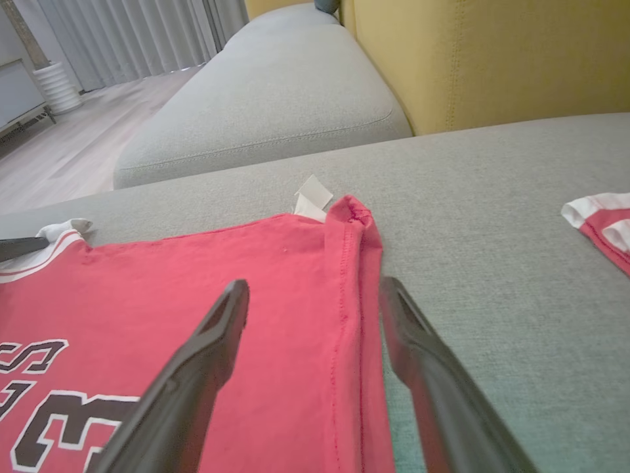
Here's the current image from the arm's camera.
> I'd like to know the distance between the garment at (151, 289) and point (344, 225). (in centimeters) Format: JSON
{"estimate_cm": 14.3}
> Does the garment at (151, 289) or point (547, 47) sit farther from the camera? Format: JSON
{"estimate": "point (547, 47)"}
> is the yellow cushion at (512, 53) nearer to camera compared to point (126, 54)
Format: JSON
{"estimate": true}
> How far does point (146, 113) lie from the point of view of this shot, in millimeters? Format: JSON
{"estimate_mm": 2254}
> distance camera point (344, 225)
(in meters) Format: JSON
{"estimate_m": 0.213}
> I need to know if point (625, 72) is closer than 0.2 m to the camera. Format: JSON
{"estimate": false}
